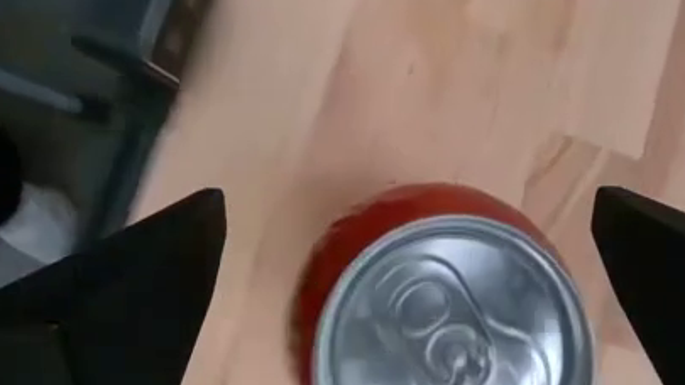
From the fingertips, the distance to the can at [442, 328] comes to 0.023 metres.
